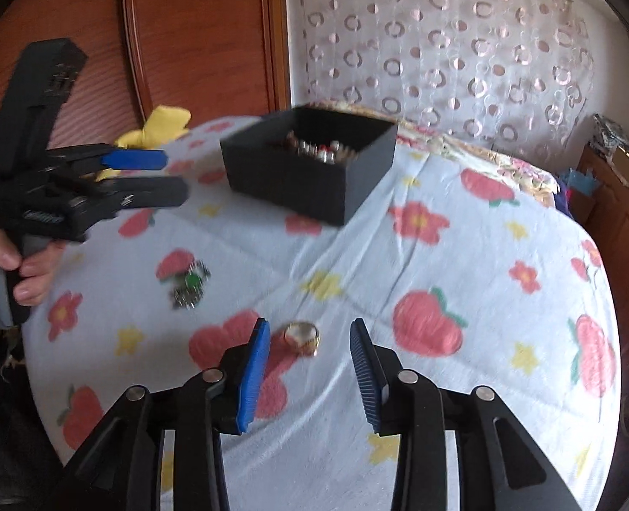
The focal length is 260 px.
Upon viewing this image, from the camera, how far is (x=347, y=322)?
0.493ft

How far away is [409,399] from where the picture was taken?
0.216 feet

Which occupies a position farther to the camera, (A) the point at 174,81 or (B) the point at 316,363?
(A) the point at 174,81

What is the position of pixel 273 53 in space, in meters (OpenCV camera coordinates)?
(-0.201, -1.027, 1.027)

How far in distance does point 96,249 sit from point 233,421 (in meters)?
0.258

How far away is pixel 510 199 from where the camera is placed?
0.244 m

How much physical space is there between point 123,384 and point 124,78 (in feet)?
3.094

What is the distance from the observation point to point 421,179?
26.2cm

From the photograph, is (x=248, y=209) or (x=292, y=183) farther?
(x=248, y=209)

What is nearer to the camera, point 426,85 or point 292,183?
point 292,183

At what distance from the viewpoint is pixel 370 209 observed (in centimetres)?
22.6

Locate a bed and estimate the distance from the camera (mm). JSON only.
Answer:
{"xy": [461, 246], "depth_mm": 192}

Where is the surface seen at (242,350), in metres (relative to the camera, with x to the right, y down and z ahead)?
(-0.026, 0.034, 0.087)

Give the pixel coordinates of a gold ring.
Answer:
(302, 336)

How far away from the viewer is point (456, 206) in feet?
0.755

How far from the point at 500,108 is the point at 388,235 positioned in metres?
1.968

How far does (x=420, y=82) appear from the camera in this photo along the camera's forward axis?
150.1 centimetres

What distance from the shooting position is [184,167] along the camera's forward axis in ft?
1.007

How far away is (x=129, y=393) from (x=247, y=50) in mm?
1321
